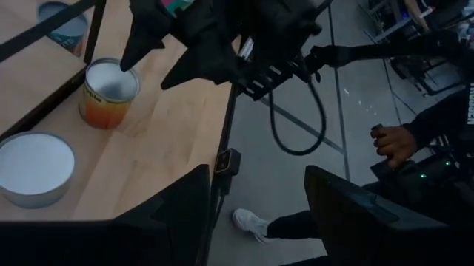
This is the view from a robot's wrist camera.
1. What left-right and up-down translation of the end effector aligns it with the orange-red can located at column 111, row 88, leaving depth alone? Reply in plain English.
0.182 m left and 0.006 m up in the tool frame.
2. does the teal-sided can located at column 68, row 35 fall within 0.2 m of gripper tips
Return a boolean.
False
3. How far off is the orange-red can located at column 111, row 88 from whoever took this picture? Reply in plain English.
The depth is 0.321 m.
